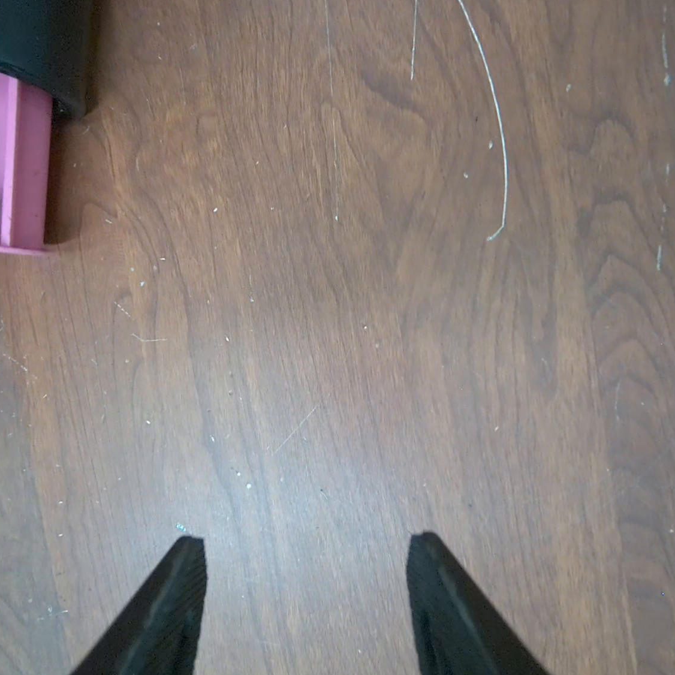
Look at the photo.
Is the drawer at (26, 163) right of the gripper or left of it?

For alignment with the drawer at (26, 163), the direction of travel is left.

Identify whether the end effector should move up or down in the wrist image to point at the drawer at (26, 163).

Judging by the wrist camera, the tool tip reaches alignment with the drawer at (26, 163) by moving up.

